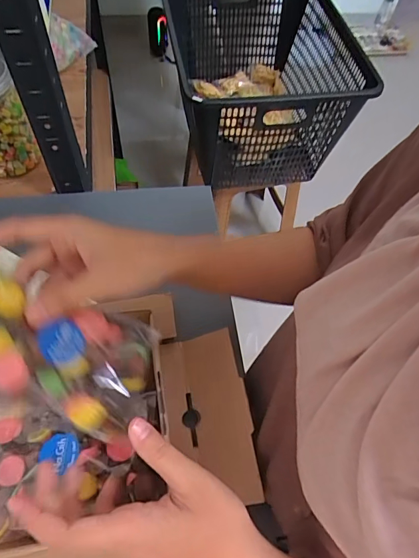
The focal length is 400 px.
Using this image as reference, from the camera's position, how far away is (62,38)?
66.8 cm

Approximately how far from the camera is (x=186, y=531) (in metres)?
0.22

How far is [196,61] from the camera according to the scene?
1.28 meters

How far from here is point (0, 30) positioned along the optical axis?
0.36 metres

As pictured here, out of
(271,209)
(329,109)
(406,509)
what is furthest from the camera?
(271,209)

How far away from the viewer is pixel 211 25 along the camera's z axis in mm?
1212

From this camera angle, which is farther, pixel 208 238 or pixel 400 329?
pixel 208 238

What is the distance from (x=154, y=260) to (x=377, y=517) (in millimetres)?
201

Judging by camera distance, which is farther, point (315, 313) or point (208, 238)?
point (208, 238)

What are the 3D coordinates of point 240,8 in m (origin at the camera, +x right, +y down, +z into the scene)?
(0.093, -0.808, 1.203)

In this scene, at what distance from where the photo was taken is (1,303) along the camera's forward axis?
0.25 metres

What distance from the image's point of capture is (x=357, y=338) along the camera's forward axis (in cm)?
23.4

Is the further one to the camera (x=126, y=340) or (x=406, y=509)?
(x=126, y=340)

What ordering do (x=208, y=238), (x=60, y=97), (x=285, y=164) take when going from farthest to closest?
(x=285, y=164), (x=60, y=97), (x=208, y=238)

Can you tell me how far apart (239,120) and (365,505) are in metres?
0.80

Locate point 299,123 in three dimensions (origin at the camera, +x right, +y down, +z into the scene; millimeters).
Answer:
(203, -351, 906)

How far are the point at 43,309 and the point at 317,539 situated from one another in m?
0.23

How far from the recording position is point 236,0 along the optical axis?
1187 mm

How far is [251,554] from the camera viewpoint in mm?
224

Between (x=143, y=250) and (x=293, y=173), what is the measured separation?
34.86 inches

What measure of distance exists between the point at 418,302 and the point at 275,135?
79.1 centimetres

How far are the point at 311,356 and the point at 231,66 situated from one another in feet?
4.33

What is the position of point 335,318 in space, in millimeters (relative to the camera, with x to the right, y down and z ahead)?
(79, 25, 248)
